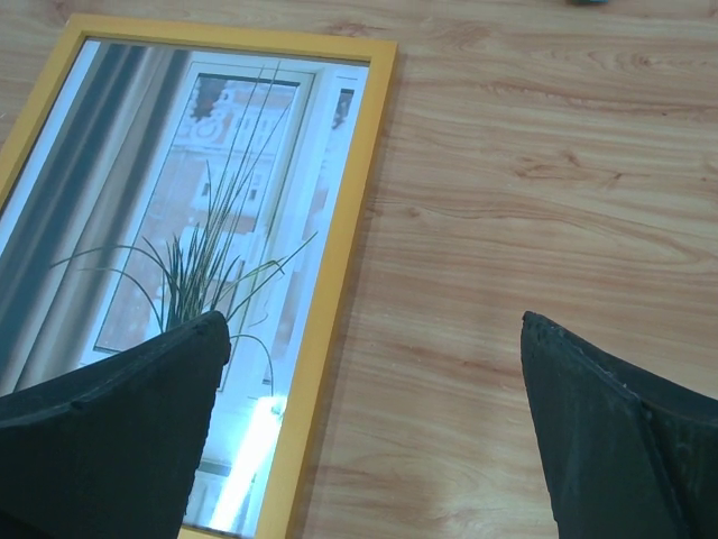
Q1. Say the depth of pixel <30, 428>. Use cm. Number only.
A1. 7.2

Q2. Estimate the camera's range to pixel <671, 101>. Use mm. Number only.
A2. 396

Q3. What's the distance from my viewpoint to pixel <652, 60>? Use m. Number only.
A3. 0.412

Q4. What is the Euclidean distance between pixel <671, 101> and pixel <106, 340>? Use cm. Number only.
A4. 50.7

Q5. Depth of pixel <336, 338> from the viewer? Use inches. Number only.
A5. 14.4

